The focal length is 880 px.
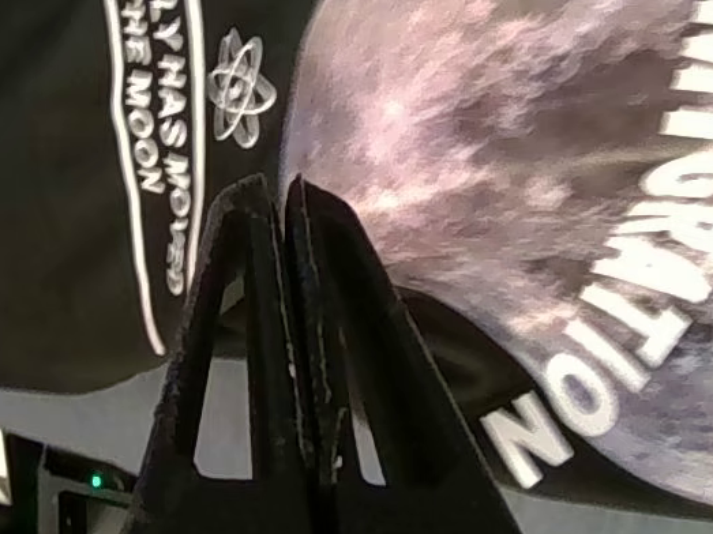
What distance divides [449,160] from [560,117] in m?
0.020

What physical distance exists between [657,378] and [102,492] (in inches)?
28.27

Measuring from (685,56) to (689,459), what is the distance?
3.01 inches

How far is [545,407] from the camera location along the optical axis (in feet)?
0.653

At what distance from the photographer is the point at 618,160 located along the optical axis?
0.153m

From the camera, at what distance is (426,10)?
15.1 cm

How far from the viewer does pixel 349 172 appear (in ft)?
0.550

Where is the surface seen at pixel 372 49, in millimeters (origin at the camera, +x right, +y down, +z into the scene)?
(2, -39, 157)

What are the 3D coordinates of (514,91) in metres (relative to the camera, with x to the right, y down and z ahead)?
(0.025, -0.029, 0.150)

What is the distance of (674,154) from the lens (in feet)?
0.495

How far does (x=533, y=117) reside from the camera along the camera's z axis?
15.1 cm

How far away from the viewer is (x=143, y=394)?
32.1 cm

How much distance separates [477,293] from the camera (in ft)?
0.629

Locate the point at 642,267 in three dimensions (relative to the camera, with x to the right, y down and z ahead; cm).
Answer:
(5.1, 0.0, 17.1)

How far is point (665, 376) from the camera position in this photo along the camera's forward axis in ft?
0.587
